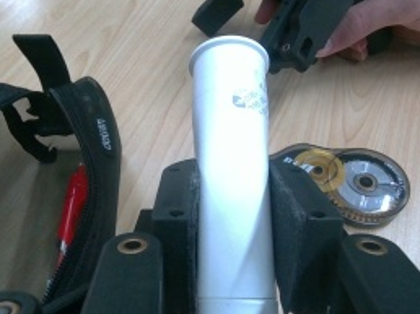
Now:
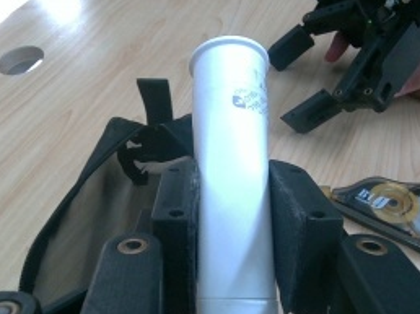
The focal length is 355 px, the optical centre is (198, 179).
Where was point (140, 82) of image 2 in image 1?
[17, 38]
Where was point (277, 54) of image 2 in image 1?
[203, 17]
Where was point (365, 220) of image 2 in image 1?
hidden
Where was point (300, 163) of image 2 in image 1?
hidden
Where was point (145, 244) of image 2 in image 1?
on the gripper
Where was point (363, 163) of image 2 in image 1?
[292, 130]
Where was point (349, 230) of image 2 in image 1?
hidden
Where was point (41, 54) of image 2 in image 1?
out of view
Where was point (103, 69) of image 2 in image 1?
hidden
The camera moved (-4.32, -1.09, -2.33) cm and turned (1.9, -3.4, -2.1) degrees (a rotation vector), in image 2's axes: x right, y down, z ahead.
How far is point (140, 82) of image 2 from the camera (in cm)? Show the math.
Match in image 1: (17, 38)
Lens distortion: small
Corrected for the turn = (17, 38) rotated by (-1.9, 3.4, 2.1) degrees = (50, 49)
Shift in x = 50 − 140 = -90 px
Pixels from centre = 50 − 198 = -148 px
Depth = (focal length × move right − pixels from centre × move ahead) ÷ shift = (355 × (-4.32) − (-148) × (-2.33)) ÷ (-90) = (-1533.6 − 344.84) ÷ (-90) = -1878.44 ÷ (-90) = 20.9 cm
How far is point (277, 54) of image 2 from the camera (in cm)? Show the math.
Match in image 1: (203, 17)
Lens distortion: small
Corrected for the turn = (203, 17) rotated by (-1.9, 3.4, 2.1) degrees = (230, 31)
Shift in x = 230 − 277 = -47 px
Pixels from centre = 230 − 198 = 32 px
Depth = (focal length × move right − pixels from centre × move ahead) ÷ shift = (355 × (-4.32) − 32 × (-2.33)) ÷ (-47) = (-1533.6 − (-74.56)) ÷ (-47) = -1459.04 ÷ (-47) = 31.0 cm
